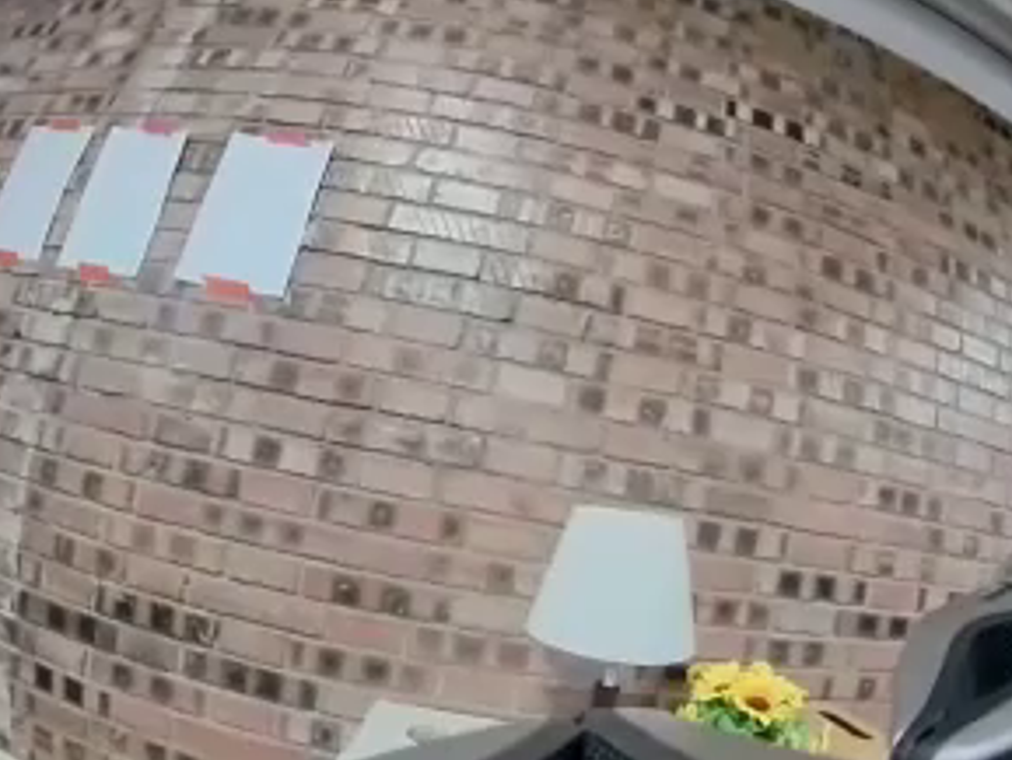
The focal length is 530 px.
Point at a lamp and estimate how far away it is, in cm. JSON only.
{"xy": [621, 593], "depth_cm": 58.4}
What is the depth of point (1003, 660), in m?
0.158
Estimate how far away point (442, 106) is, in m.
0.855
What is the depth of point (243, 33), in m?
0.816
